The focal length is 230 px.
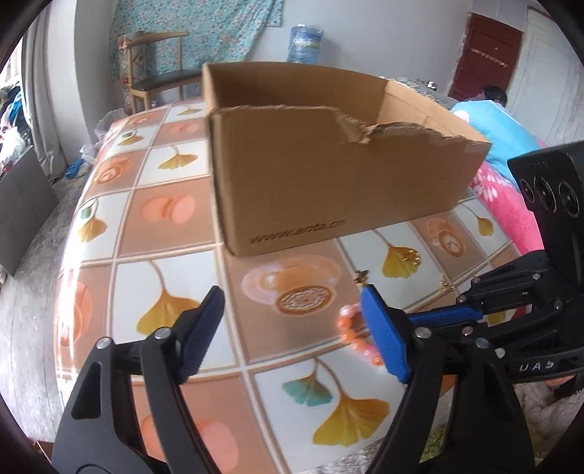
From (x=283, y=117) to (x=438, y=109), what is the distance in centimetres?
28.2

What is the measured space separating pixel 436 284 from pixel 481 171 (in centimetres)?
35.5

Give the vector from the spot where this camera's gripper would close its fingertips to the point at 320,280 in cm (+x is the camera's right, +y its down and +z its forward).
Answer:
(2.0, 0.2, 3.7)

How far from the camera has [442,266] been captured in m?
0.191

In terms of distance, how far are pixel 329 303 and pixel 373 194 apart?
0.089m

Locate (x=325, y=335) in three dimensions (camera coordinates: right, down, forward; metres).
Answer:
(0.021, 0.069, 0.139)

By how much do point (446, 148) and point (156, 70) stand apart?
1953mm

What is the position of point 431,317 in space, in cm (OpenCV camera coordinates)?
(8.9, 5.5, 11.7)

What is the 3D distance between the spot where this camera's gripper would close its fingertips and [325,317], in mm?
38

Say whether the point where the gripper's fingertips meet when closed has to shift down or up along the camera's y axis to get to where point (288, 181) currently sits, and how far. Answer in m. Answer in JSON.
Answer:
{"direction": "up", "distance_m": 0.064}

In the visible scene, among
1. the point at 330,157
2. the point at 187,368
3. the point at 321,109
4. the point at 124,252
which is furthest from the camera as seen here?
the point at 124,252

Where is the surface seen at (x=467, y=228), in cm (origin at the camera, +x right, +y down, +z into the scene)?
(23.5, -0.5, 23.9)

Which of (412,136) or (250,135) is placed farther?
(412,136)

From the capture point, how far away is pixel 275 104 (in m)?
0.285

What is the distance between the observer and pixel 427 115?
10.05 inches

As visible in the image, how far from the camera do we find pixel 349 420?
0.327 ft

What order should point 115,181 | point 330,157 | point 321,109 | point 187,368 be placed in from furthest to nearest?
point 115,181, point 330,157, point 321,109, point 187,368

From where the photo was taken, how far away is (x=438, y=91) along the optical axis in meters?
2.020

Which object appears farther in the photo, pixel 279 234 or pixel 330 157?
pixel 279 234

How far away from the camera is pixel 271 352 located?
0.418 ft

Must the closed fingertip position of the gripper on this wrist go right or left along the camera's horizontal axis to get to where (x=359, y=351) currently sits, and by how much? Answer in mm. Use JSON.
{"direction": "right", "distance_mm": 44}

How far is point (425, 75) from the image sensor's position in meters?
1.819

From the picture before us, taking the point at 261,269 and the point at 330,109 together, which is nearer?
the point at 330,109

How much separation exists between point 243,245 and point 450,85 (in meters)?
3.368

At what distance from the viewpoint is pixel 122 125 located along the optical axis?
33.1 centimetres

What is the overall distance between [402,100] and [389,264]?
0.925ft

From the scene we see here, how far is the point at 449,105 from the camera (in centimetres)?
55.7
